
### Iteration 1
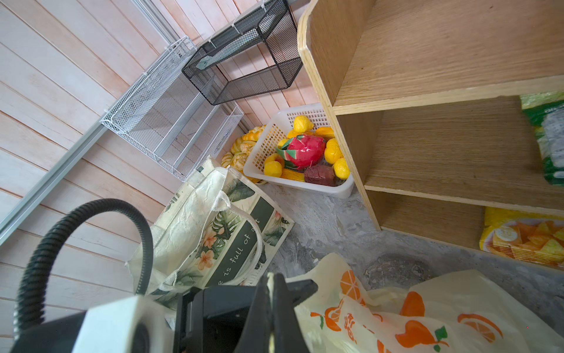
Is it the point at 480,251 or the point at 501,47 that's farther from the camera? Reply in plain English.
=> It would be the point at 480,251.
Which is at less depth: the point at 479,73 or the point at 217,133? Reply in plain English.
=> It looks like the point at 479,73 is nearer.
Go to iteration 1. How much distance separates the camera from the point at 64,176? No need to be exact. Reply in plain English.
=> Looks like 534 mm.
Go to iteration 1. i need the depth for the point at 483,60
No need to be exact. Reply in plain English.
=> About 144 mm.

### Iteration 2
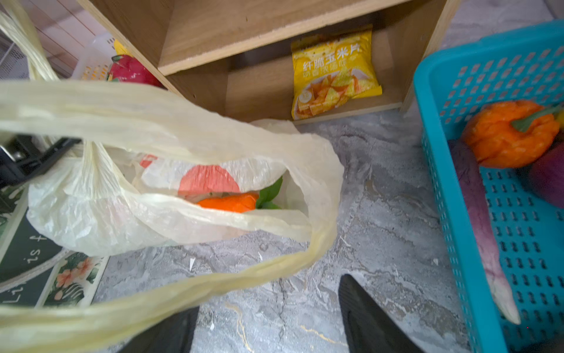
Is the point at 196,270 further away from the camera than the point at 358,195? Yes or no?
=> Yes.
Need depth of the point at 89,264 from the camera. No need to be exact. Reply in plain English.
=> It's roughly 381 mm from the lens.
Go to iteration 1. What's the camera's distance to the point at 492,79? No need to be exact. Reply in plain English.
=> 133 mm, roughly.
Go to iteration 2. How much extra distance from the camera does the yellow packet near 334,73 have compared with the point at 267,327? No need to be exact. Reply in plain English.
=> It's 41 mm deeper.
